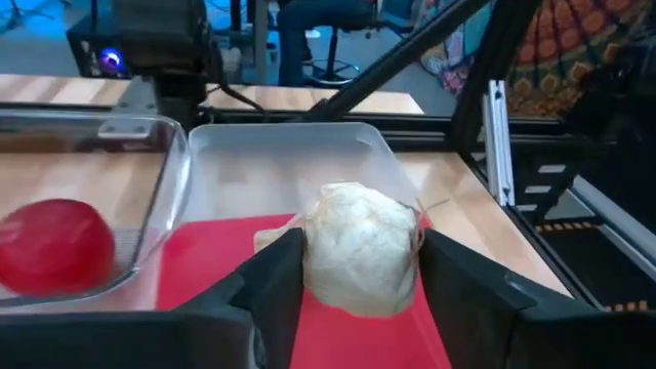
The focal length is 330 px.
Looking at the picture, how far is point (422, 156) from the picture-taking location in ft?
1.471

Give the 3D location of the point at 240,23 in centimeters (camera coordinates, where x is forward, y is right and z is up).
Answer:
(246.2, -67.8, 123.2)

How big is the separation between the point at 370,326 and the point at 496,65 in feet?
1.092

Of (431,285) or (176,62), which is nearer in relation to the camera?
(431,285)

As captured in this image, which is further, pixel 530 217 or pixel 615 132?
pixel 530 217

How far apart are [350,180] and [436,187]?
4.28 inches

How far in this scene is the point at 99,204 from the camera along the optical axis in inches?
12.14

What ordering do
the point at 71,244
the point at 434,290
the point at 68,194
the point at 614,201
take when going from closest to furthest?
1. the point at 434,290
2. the point at 71,244
3. the point at 68,194
4. the point at 614,201

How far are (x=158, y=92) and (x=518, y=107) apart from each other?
2470 mm

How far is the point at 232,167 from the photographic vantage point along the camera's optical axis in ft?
1.229

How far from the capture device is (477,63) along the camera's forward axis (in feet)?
1.320

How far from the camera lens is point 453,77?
2836 mm

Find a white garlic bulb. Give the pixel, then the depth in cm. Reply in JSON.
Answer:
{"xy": [358, 260], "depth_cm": 9.8}

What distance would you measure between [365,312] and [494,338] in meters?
0.044

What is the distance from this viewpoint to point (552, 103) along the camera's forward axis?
2106 millimetres

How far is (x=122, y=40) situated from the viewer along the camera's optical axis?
11.24 inches

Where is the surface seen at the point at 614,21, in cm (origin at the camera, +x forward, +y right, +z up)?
(174.1, 149.8, 88.5)

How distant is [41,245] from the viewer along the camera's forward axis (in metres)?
0.206
